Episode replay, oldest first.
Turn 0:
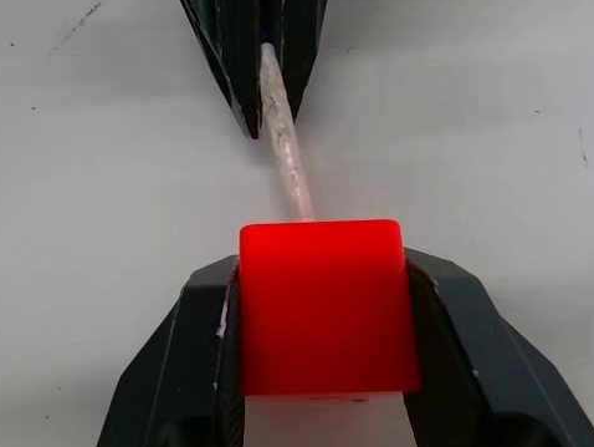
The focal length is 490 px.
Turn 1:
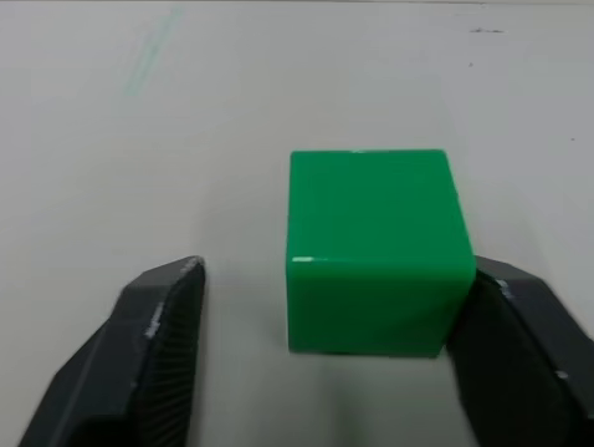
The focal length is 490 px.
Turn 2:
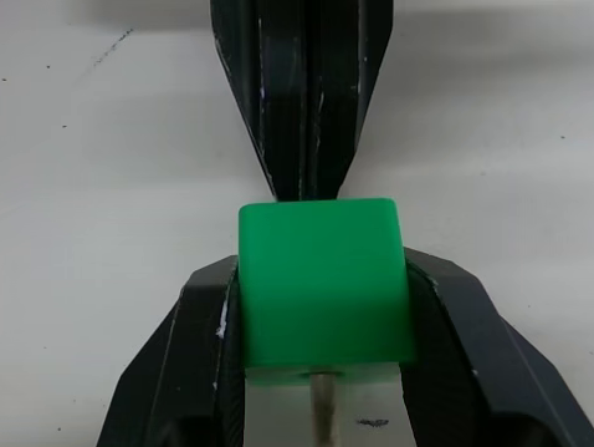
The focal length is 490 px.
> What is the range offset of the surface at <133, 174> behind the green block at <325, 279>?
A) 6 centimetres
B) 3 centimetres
B
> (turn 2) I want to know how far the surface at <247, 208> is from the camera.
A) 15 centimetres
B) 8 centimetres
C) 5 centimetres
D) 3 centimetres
B
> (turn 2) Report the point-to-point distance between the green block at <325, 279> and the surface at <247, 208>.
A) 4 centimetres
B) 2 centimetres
B
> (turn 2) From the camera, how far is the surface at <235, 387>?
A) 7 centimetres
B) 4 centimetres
A
